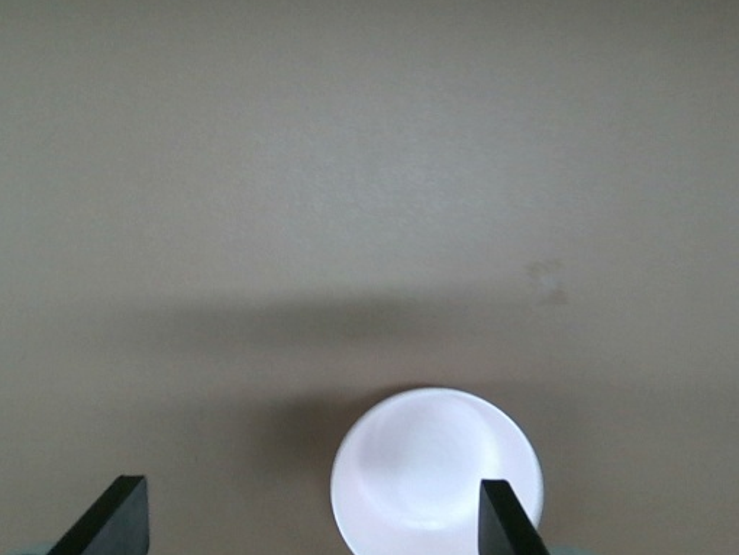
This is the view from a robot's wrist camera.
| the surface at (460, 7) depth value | 34 cm |
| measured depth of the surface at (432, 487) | 36 cm |
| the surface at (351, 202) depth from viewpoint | 35 cm |
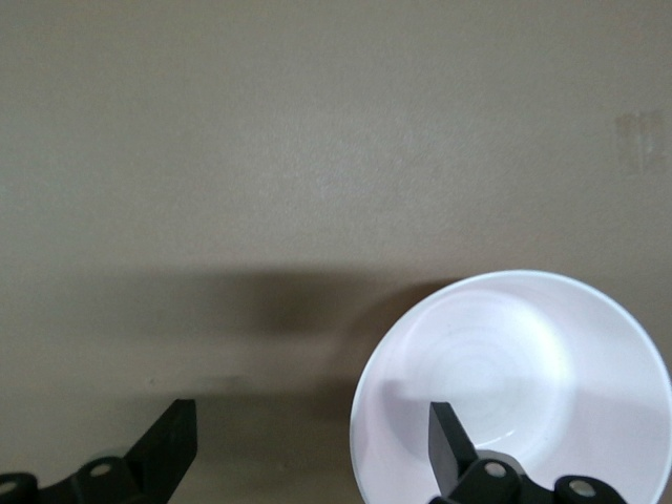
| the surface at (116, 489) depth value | 10 cm |
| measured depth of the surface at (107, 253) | 18 cm |
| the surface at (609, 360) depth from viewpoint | 17 cm |
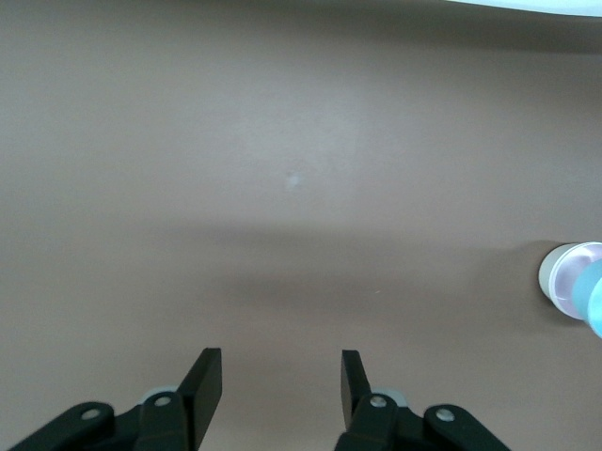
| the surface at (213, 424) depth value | 61 cm |
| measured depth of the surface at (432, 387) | 61 cm |
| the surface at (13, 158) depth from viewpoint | 55 cm |
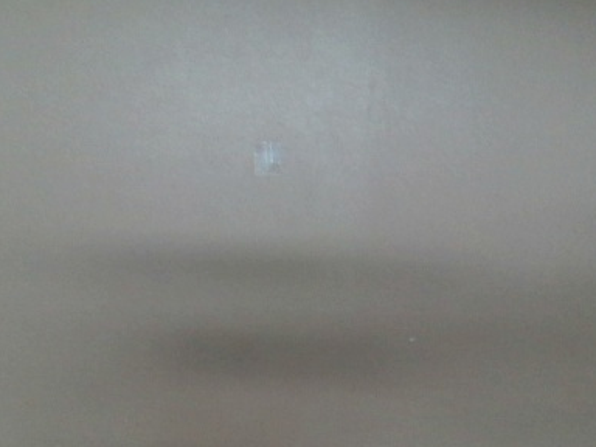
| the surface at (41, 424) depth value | 58 cm |
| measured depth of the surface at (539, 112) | 56 cm |
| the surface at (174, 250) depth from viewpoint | 56 cm |
